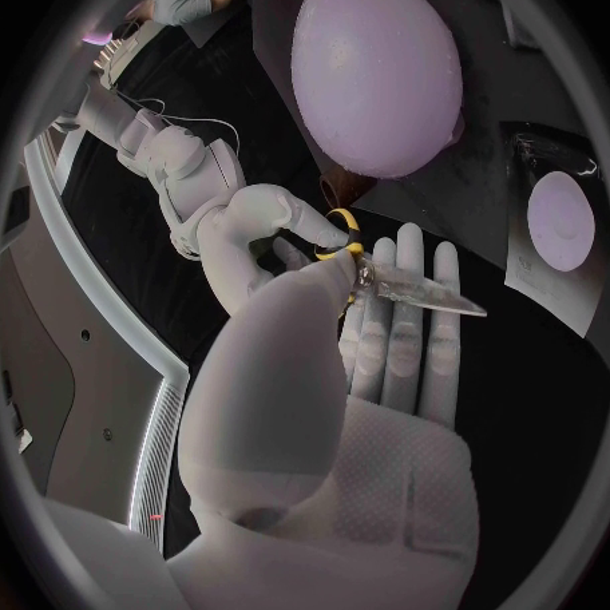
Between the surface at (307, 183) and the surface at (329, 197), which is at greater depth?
the surface at (307, 183)

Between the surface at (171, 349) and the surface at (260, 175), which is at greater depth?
the surface at (171, 349)

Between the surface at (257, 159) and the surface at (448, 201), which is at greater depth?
the surface at (257, 159)

